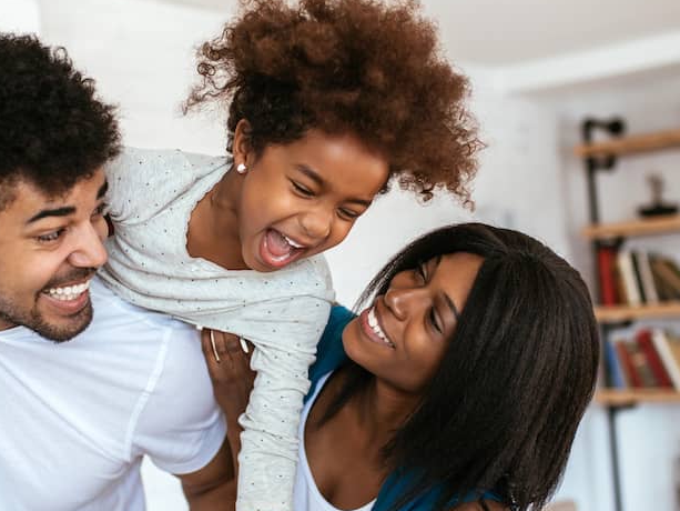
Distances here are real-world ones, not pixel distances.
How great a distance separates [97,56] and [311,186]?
7.28 ft

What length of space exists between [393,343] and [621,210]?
393cm

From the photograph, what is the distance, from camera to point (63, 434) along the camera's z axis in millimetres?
1559

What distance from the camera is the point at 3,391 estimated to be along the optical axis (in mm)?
1523

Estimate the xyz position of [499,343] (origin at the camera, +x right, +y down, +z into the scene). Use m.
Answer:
(0.26, 0.14, 1.56)

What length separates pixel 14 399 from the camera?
1.53m

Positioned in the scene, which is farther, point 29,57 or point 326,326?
point 326,326

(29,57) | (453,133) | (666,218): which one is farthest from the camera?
(666,218)

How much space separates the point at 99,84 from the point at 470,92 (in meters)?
2.06

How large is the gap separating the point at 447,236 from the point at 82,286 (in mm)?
695

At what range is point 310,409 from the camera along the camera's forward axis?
1.78 m

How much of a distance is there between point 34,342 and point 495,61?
12.3 ft

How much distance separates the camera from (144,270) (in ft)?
5.12

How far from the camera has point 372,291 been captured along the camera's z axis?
78.0 inches

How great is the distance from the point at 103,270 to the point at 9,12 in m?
1.26

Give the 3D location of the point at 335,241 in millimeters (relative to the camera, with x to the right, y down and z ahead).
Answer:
(-7, -21, 1443)

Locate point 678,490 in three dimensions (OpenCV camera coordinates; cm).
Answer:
(171, 119, 486)

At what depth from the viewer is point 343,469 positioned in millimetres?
1745

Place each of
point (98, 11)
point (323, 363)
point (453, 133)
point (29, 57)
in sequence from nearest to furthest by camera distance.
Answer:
point (29, 57)
point (453, 133)
point (323, 363)
point (98, 11)

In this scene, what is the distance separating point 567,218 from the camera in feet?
17.7

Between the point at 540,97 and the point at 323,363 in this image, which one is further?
the point at 540,97

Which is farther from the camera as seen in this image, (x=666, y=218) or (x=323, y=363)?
(x=666, y=218)

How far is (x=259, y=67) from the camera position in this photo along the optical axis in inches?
56.4
